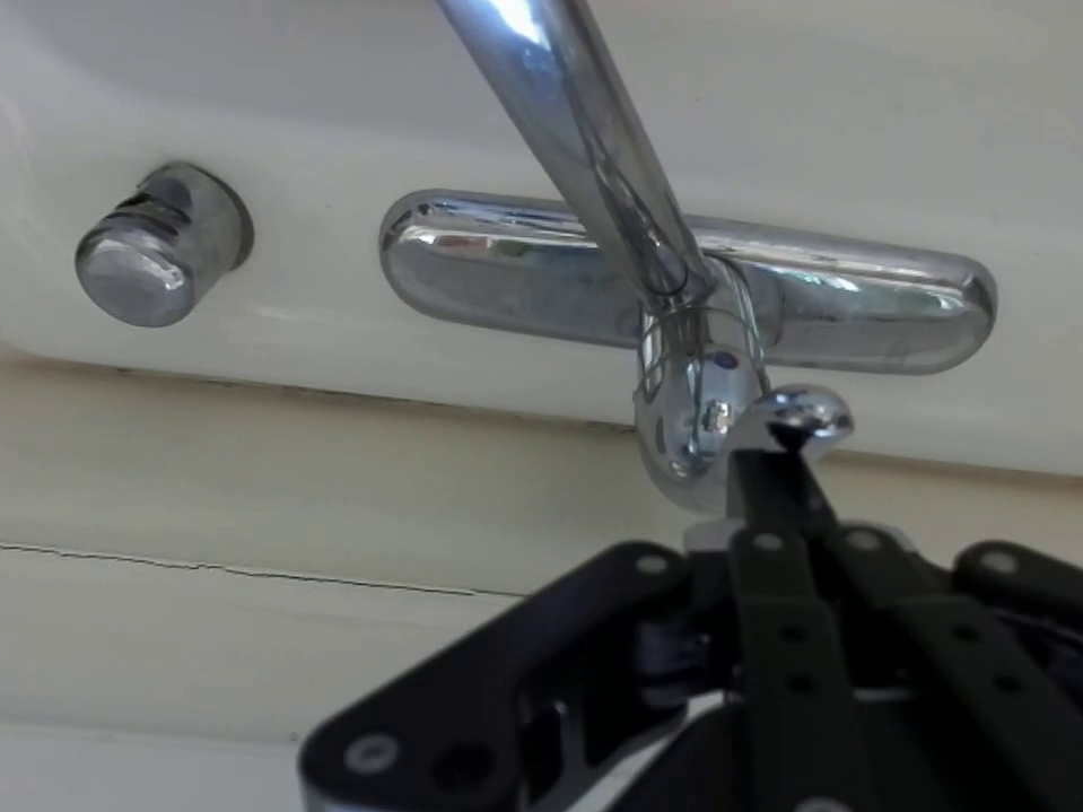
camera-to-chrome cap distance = 29.5 centimetres
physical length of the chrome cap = 6.8 centimetres
